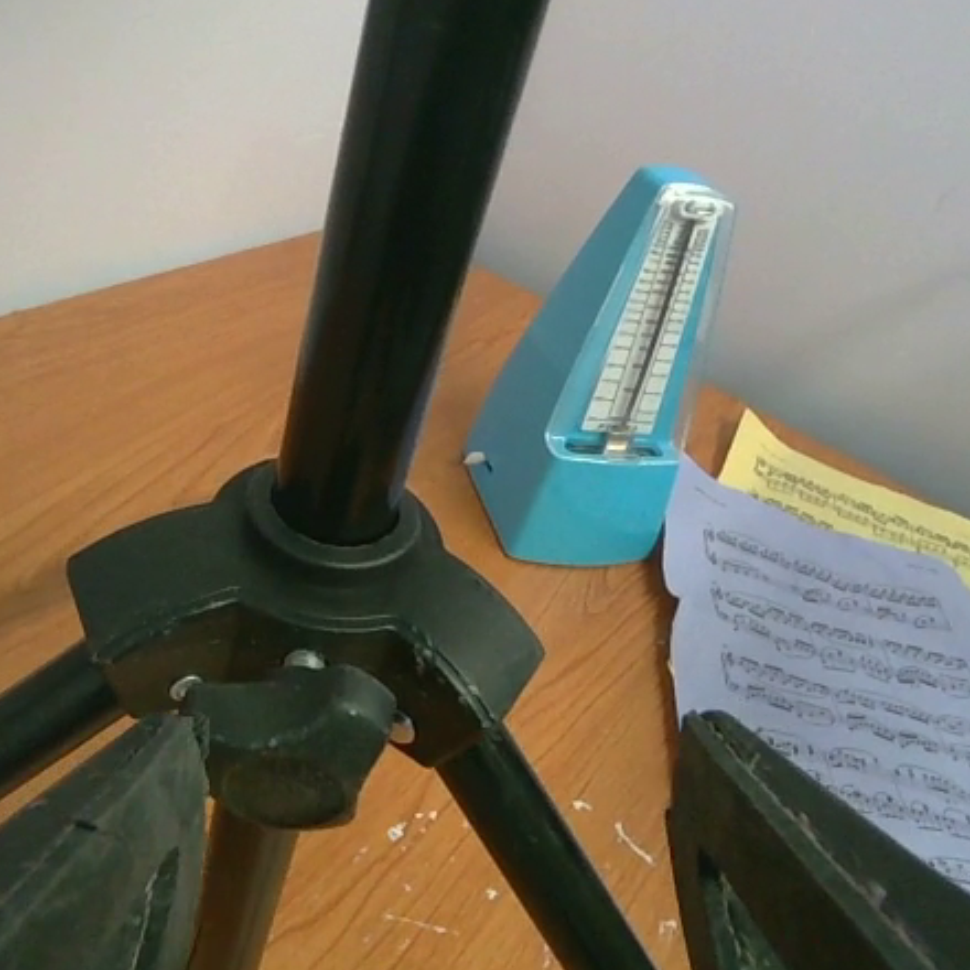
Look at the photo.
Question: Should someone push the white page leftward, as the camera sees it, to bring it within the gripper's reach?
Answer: Yes.

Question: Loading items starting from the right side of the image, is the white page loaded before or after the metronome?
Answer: Before.

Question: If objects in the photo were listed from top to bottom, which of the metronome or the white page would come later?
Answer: The white page.

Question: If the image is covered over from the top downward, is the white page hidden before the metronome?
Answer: No.

